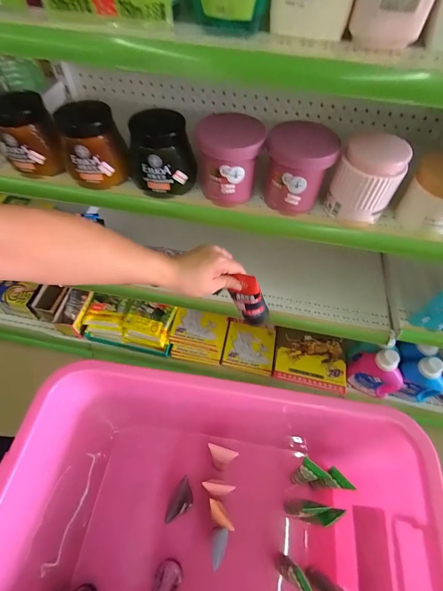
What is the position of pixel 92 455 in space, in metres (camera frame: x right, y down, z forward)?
(-0.262, 0.326, 0.622)

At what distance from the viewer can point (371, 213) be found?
49.5cm

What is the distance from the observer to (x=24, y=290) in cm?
108.6

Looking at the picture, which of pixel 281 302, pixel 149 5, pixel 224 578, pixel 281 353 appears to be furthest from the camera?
pixel 281 353

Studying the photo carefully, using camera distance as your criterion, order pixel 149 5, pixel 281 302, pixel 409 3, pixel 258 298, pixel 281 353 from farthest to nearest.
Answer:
1. pixel 281 353
2. pixel 281 302
3. pixel 258 298
4. pixel 149 5
5. pixel 409 3

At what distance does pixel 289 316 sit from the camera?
0.80m

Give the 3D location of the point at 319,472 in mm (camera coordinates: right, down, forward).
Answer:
(161, 293, 505)

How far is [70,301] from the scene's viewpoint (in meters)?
1.09

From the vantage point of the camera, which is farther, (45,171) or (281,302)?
(281,302)

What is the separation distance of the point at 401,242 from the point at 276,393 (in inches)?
13.21

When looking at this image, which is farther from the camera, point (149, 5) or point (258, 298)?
point (258, 298)

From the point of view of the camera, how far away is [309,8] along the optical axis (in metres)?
0.32

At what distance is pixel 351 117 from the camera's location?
2.246 ft

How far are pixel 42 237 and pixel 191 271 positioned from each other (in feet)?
0.60

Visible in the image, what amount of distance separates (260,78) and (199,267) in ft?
0.79

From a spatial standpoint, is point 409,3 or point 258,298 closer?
point 409,3

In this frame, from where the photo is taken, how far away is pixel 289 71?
1.129ft

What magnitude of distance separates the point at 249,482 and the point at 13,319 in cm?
100.5

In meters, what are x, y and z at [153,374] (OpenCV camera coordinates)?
(-0.099, 0.114, 0.444)

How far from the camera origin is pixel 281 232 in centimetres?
54.0

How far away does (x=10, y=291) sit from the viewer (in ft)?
3.55

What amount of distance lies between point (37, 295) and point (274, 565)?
1.02m

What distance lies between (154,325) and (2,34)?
801 millimetres
